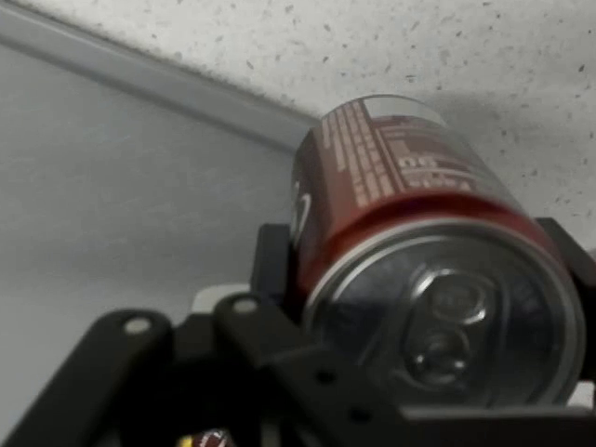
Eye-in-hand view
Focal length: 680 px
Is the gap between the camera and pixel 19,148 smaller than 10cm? no
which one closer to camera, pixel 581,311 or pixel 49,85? pixel 581,311
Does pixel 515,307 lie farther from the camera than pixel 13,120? no
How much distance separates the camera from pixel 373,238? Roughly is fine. 12cm
